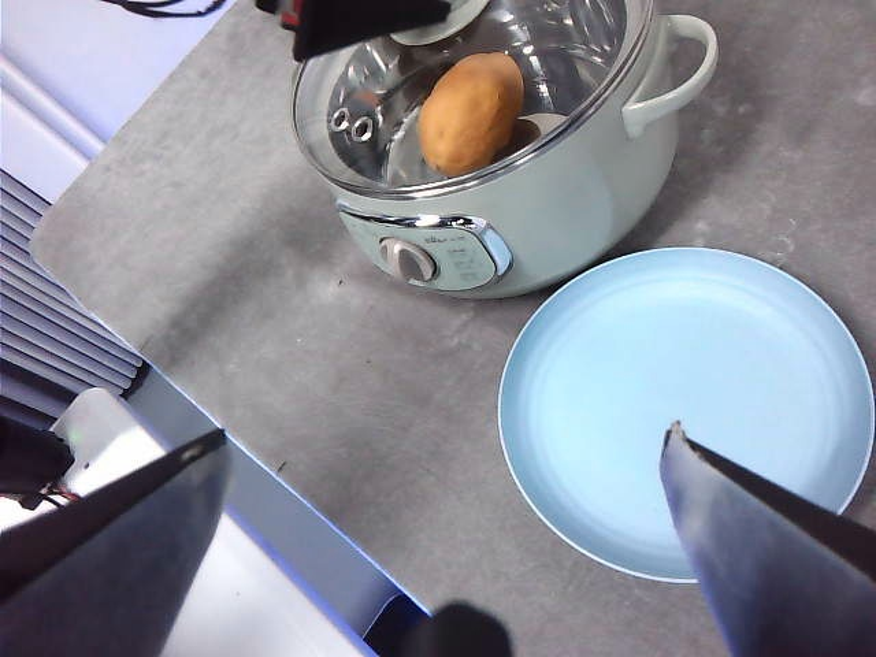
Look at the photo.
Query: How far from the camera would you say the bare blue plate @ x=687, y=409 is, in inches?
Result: ~14.4 in
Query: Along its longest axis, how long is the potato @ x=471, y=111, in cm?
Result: ~9.3 cm
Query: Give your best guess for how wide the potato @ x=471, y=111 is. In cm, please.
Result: ~6.4 cm
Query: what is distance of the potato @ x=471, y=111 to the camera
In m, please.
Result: ~0.417 m
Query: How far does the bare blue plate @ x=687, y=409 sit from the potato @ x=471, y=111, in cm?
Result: ~23.7 cm
